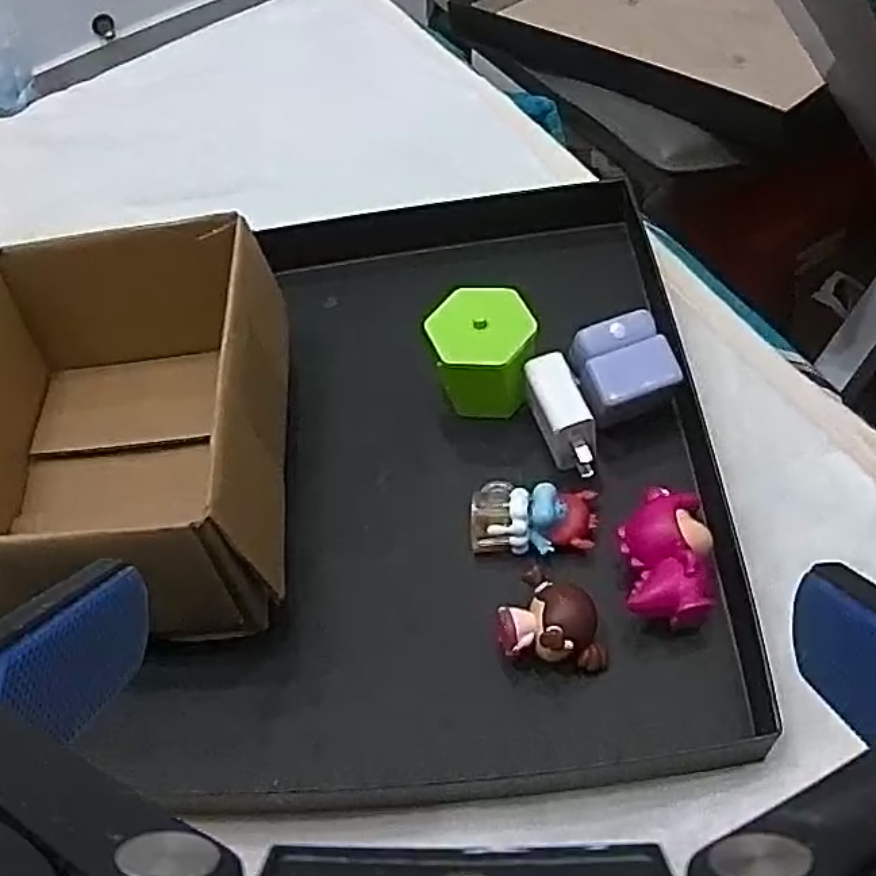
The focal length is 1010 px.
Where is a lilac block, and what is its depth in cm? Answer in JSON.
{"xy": [623, 381], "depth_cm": 48.6}
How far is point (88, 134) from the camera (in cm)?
78.4
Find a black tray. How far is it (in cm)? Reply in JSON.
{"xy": [375, 694], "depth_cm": 42.5}
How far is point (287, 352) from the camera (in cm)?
53.3
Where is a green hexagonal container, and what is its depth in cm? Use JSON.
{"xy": [480, 333], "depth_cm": 50.5}
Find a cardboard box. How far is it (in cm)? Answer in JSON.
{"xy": [112, 406], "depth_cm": 54.6}
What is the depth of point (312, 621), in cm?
45.3
